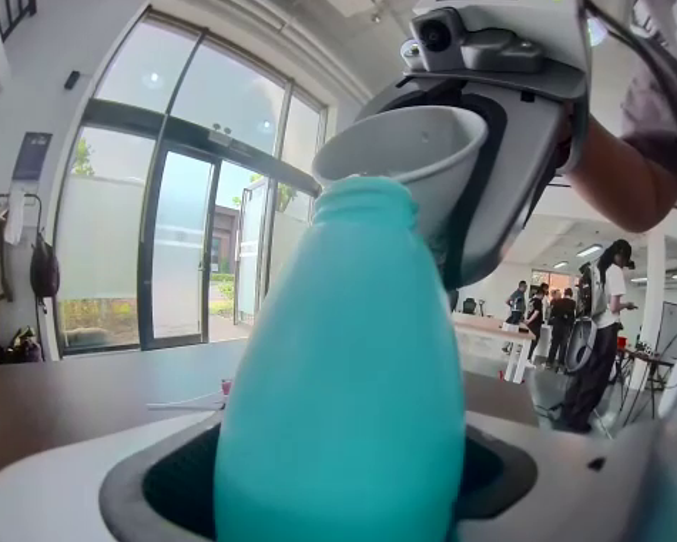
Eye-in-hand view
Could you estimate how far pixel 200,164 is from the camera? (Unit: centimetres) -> I'd estimate 200.7 centimetres.
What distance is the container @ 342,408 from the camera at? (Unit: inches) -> 1.9 inches from the camera.
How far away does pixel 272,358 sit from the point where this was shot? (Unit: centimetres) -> Looks like 5.6 centimetres.
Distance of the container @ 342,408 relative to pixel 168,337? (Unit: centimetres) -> Just about 256.2 centimetres.
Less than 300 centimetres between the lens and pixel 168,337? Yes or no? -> yes
